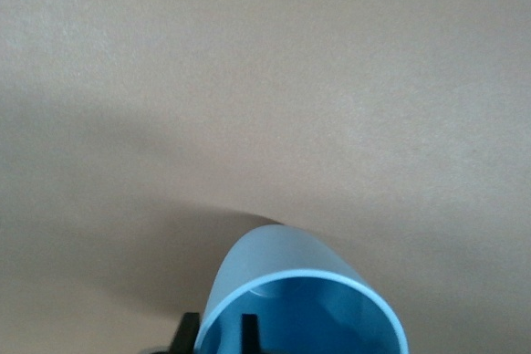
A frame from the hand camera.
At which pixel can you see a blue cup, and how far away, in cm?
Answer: (298, 311), 20.8 cm
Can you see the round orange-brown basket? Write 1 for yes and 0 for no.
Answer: 0
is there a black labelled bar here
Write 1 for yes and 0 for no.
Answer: 0
